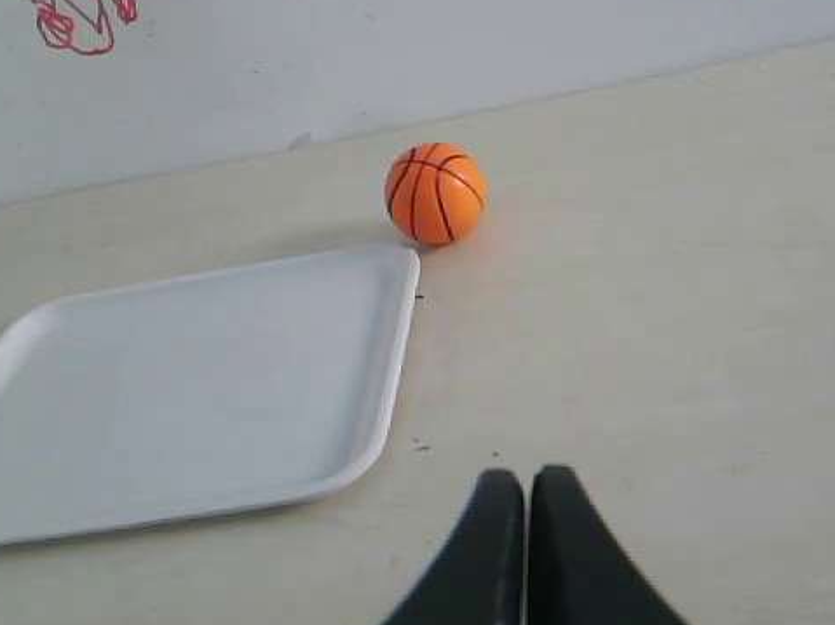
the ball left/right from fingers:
left 49 millimeters
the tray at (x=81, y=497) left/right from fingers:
left 208 millimeters
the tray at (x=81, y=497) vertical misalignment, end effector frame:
down 155 millimeters
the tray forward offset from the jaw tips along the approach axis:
250 millimeters
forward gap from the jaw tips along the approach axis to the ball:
389 millimeters
